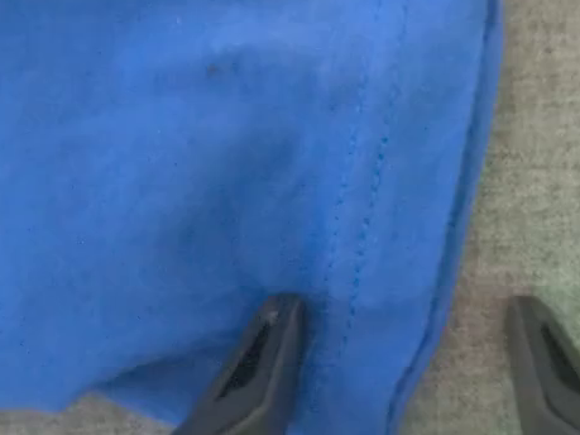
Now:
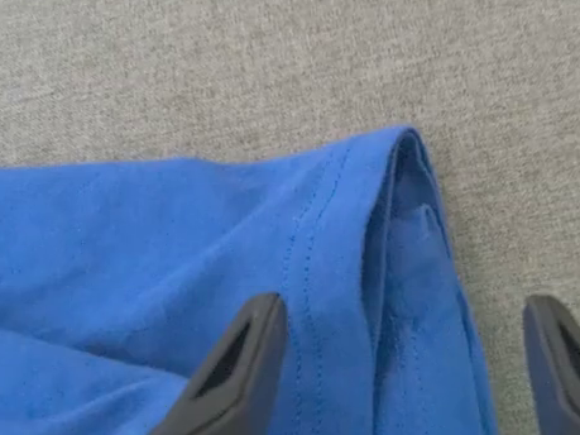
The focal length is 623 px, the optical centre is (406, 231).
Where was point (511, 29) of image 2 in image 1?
out of view
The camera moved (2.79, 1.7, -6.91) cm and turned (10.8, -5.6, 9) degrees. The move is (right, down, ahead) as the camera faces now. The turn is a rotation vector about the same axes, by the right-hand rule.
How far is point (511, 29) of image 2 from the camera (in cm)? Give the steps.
Match in image 1: out of view, so can't triangulate
Depth ≈ 17.9 cm
